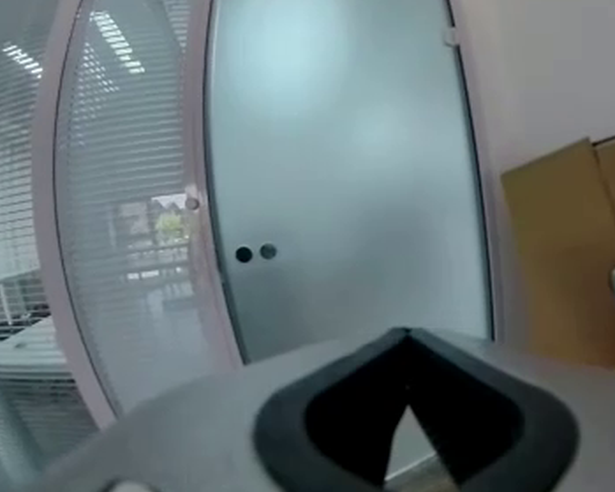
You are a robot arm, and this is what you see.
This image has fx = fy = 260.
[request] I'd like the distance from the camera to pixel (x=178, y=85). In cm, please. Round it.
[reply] 59
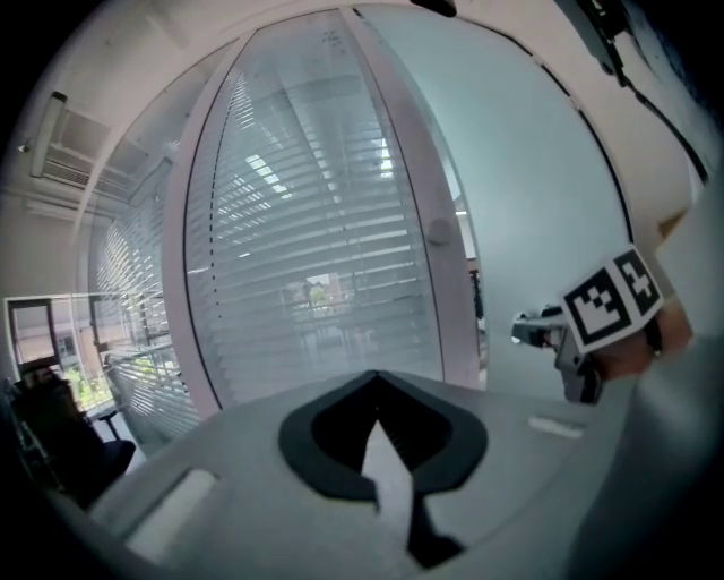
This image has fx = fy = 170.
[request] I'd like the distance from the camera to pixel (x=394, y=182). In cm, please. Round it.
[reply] 21
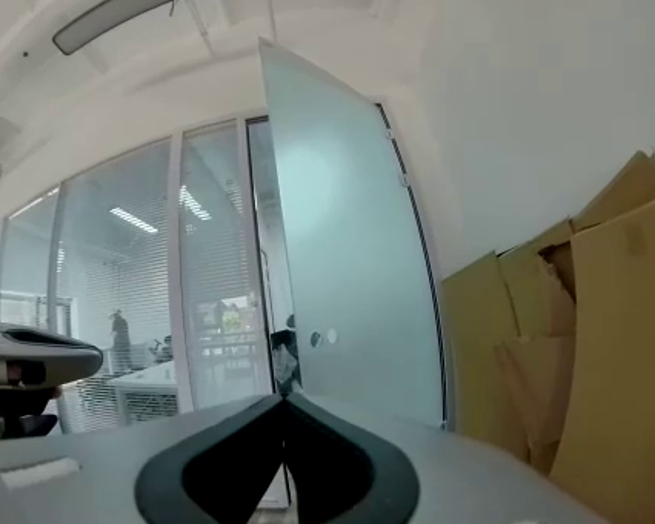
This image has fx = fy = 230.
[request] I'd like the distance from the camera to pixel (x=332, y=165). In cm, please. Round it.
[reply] 82
